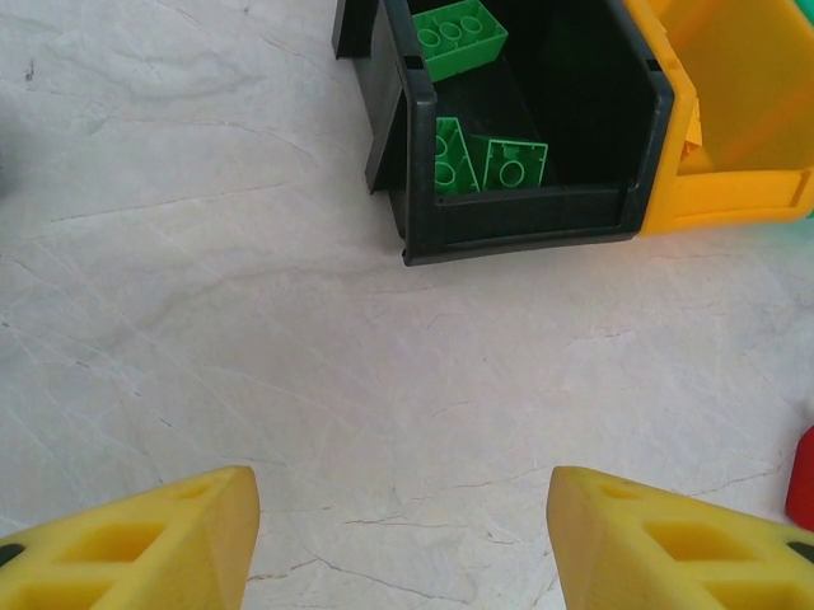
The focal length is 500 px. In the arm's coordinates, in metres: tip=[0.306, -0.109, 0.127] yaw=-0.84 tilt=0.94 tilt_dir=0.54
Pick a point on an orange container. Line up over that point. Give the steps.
Orange container: pixel (735, 57)
Going straight down, the gripper lands at: (328, 524)
Gap right in the picture ≈ 0.221 m
Gap up in the picture ≈ 0.254 m
Picture right, in the arm's axes = (cos(yaw), sin(yaw)) = (cos(-0.84), sin(-0.84)) = (0.667, -0.745)
Picture up, in the arm's axes = (-sin(yaw), cos(yaw)) = (0.745, 0.667)
Move = gap right × picture right + gap up × picture up = 0.221 × (0.667, -0.745) + 0.254 × (0.745, 0.667) = (0.337, 0.005) m
Target = tip + move = (0.306, -0.109) + (0.337, 0.005) = (0.643, -0.104) m
Distance to move = √(0.337² + 0.005²) = 0.337 m
Already lined up (within 0.02 m)? 0.337 ≥ 0.02, so no
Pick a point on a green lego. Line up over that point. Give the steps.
Green lego: pixel (506, 164)
Going straight down, the gripper lands at: (328, 524)
Gap right in the picture ≈ 0.074 m
Gap up in the picture ≈ 0.162 m
Picture right, in the arm's axes = (cos(yaw), sin(yaw)) = (cos(-0.84), sin(-0.84)) = (0.667, -0.745)
Picture up, in the arm's axes = (-sin(yaw), cos(yaw)) = (0.745, 0.667)
Move = gap right × picture right + gap up × picture up = 0.074 × (0.667, -0.745) + 0.162 × (0.745, 0.667) = (0.170, 0.053) m
Target = tip + move = (0.306, -0.109) + (0.170, 0.053) = (0.476, -0.056) m
Distance to move = √(0.170² + 0.053²) = 0.178 m
Already lined up (within 0.02 m)? 0.178 ≥ 0.02, so no
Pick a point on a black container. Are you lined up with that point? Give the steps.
Black container: pixel (578, 83)
Going straight down, the gripper lands at: (328, 524)
Gap right in the picture ≈ 0.108 m
Gap up in the picture ≈ 0.205 m
Picture right, in the arm's axes = (cos(yaw), sin(yaw)) = (cos(-0.84), sin(-0.84)) = (0.667, -0.745)
Picture up, in the arm's axes = (-sin(yaw), cos(yaw)) = (0.745, 0.667)
Move = gap right × picture right + gap up × picture up = 0.108 × (0.667, -0.745) + 0.205 × (0.745, 0.667) = (0.225, 0.056) m
Target = tip + move = (0.306, -0.109) + (0.225, 0.056) = (0.531, -0.053) m
Distance to move = √(0.225² + 0.056²) = 0.232 m
Lined up (within 0.02 m)? 0.232 ≥ 0.02, so no
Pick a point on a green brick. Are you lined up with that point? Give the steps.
Green brick: pixel (462, 38)
Going straight down, the gripper lands at: (328, 524)
Gap right in the picture ≈ 0.057 m
Gap up in the picture ≈ 0.252 m
Picture right, in the arm's axes = (cos(yaw), sin(yaw)) = (cos(-0.84), sin(-0.84)) = (0.667, -0.745)
Picture up, in the arm's axes = (-sin(yaw), cos(yaw)) = (0.745, 0.667)
Move = gap right × picture right + gap up × picture up = 0.057 × (0.667, -0.745) + 0.252 × (0.745, 0.667) = (0.226, 0.126) m
Target = tip + move = (0.306, -0.109) + (0.226, 0.126) = (0.532, 0.017) m
Distance to move = √(0.226² + 0.126²) = 0.259 m
Lined up (within 0.02 m)? 0.259 ≥ 0.02, so no
